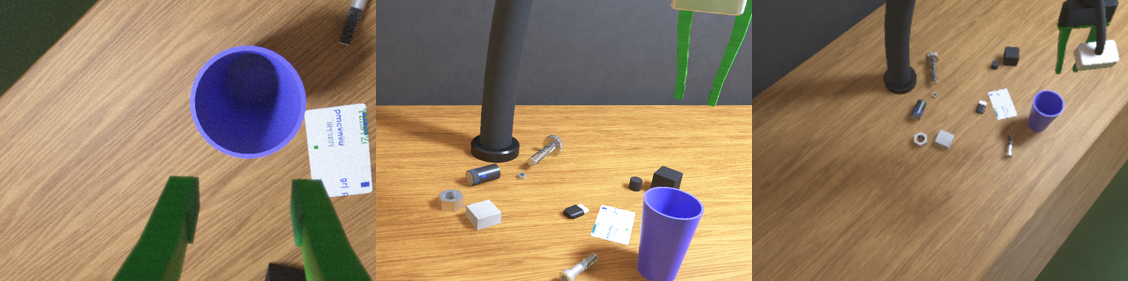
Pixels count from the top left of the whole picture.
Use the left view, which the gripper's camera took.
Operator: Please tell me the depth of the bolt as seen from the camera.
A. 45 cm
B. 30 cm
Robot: B
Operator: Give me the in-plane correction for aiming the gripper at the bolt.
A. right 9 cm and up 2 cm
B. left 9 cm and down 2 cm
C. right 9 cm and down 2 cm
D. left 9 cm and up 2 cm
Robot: A
